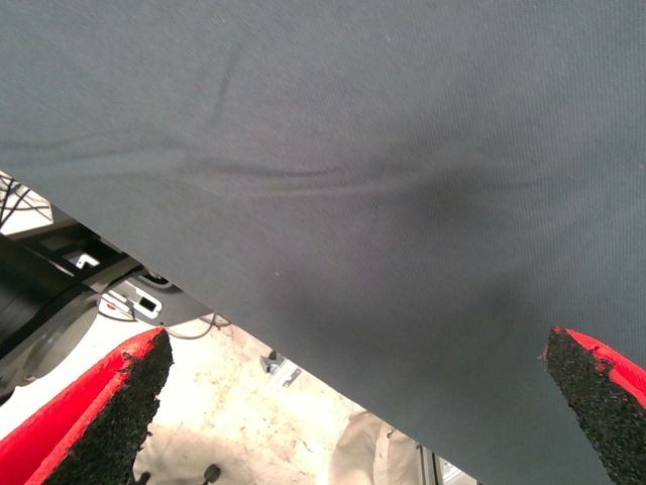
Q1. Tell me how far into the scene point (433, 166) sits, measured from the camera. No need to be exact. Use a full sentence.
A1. From where the picture was taken, point (433, 166) is about 149 millimetres away.

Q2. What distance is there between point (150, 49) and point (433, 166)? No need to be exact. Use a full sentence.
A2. Point (150, 49) and point (433, 166) are 115 millimetres apart.

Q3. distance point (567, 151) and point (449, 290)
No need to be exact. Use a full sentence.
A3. Measured in 3D, the distance from point (567, 151) to point (449, 290) is 70 millimetres.

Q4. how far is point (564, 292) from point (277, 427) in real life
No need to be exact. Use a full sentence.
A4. Taking depth into account, point (277, 427) and point (564, 292) are 1558 millimetres apart.

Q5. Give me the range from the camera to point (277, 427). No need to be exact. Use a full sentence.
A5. In camera coordinates, point (277, 427) has a depth of 1531 millimetres.

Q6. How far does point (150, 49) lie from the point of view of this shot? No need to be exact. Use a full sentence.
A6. In camera coordinates, point (150, 49) has a depth of 144 millimetres.

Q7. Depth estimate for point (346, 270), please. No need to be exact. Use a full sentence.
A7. Measured from the camera, point (346, 270) is 173 millimetres away.

